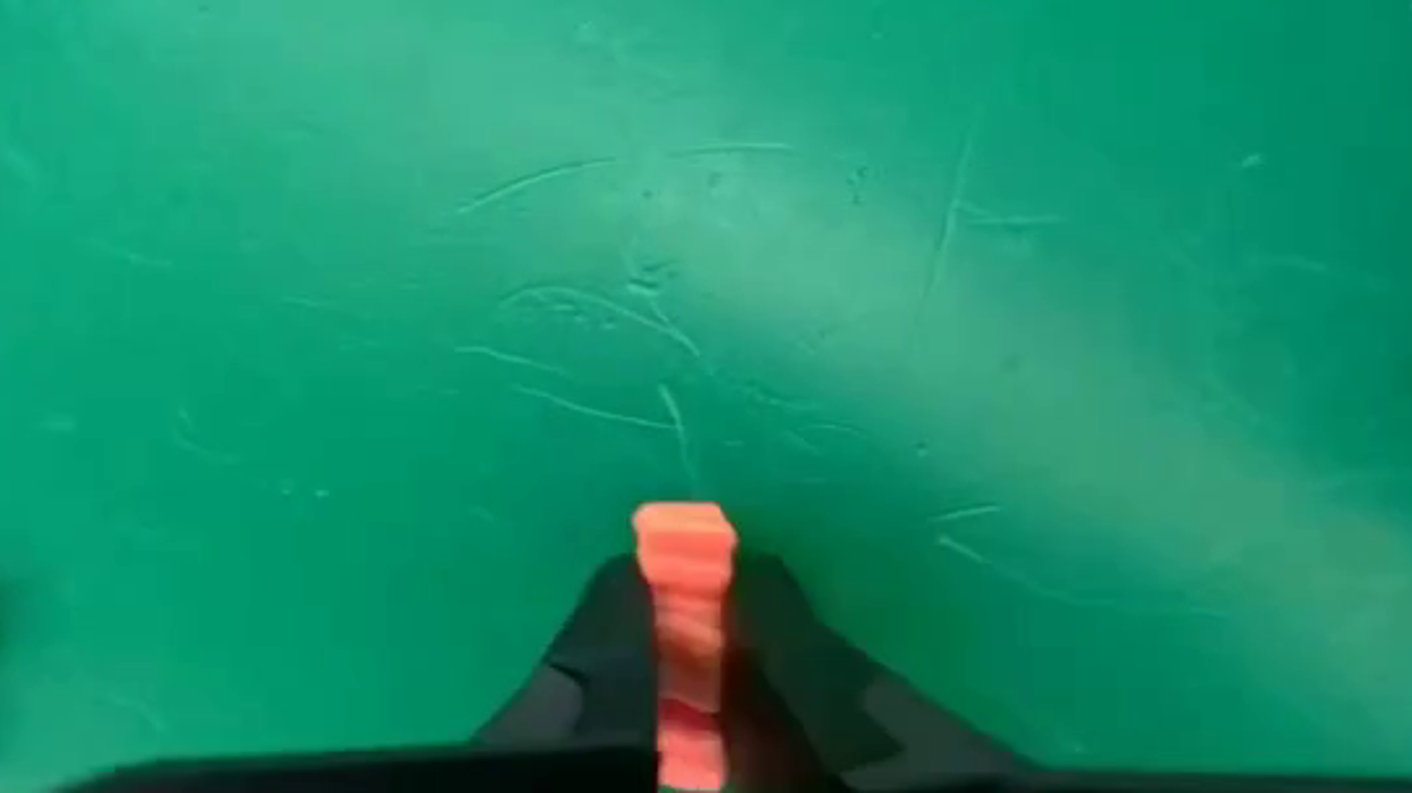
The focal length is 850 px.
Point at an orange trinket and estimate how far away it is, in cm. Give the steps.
Location: (685, 606)
Edges: (685, 504), (685, 789)
Size in the image = 789 − 504 = 285 px
Real size ≈ 3.3 cm
Distance = focal length × real size ÷ size in the image = 850 × 3.3 ÷ 285 = 9.8 cm
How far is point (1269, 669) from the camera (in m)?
0.094
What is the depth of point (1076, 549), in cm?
9.7
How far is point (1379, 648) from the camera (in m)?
0.093
